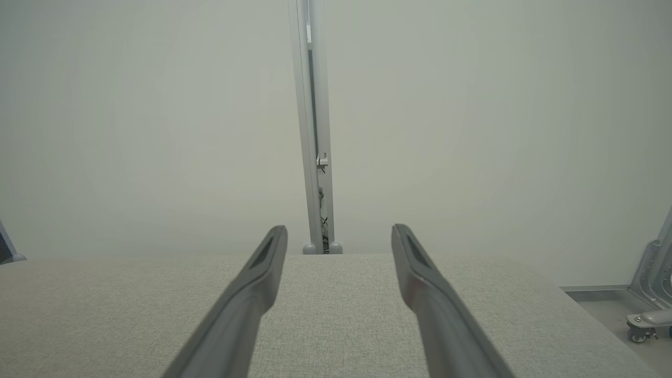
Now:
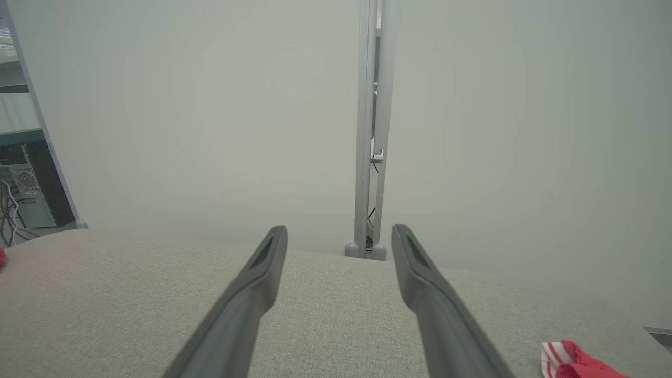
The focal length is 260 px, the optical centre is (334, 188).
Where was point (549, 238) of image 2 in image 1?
[478, 219]
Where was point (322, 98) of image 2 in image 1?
[265, 109]
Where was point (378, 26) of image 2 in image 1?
[309, 39]
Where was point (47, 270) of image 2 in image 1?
out of view
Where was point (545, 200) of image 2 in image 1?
[470, 186]
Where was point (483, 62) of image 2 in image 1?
[405, 70]
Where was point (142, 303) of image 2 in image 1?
[94, 319]
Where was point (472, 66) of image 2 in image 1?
[396, 74]
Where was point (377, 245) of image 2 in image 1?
[332, 244]
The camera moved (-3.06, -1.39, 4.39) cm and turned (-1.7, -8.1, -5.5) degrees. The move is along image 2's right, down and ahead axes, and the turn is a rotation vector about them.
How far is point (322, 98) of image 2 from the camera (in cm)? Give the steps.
In image 1: (265, 109)
Lens distortion: small
Corrected for the turn = (265, 109) rotated by (1.7, 8.1, 5.5) degrees = (311, 98)
Shift in x = 311 − 322 = -11 px
Pixels from centre = 311 − 334 = -23 px
Depth = (focal length × move right − pixels from centre × move ahead) ÷ shift = (260 × (-3.06) − (-23) × 4.39) ÷ (-11) = (-795.6 − (-100.97)) ÷ (-11) = -694.63 ÷ (-11) = 63.1 cm
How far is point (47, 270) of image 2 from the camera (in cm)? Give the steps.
In image 1: out of view, so can't triangulate
Estimated depth ≈ 37.7 cm
